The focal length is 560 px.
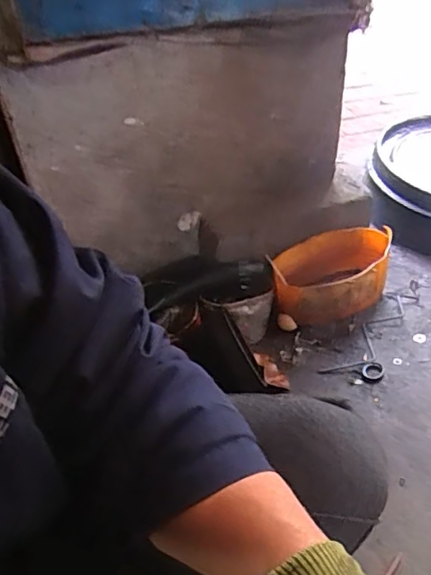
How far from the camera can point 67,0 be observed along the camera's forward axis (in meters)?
0.715

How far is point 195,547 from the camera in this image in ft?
1.013

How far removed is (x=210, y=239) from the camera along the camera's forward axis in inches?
37.48

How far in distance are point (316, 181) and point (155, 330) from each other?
681 mm

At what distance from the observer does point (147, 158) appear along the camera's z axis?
878 millimetres

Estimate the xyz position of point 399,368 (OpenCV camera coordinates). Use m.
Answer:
(0.315, 0.139, 0.917)

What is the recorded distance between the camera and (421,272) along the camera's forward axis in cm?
109.9

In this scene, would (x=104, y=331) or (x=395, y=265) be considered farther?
(x=395, y=265)

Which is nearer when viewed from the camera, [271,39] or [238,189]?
[271,39]

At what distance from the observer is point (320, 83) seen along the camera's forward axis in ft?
2.929

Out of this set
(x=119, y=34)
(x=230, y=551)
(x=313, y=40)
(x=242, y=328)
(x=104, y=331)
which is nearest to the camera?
(x=230, y=551)

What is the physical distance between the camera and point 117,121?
840 mm

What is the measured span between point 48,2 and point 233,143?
29.6cm

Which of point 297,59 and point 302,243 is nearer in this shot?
point 297,59

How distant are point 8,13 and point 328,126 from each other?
475 millimetres

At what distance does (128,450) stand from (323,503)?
0.136 metres

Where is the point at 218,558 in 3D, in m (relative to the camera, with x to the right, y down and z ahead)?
(0.002, 0.152, 0.301)

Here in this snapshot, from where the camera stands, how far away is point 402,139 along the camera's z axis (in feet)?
4.279

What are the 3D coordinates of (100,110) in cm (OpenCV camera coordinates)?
(-14.4, -22.7, 83.2)

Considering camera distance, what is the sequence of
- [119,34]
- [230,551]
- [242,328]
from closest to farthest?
1. [230,551]
2. [119,34]
3. [242,328]

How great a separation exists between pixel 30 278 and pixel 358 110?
153.9 centimetres

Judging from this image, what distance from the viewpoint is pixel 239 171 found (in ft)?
3.065

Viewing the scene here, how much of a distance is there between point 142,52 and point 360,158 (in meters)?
0.771
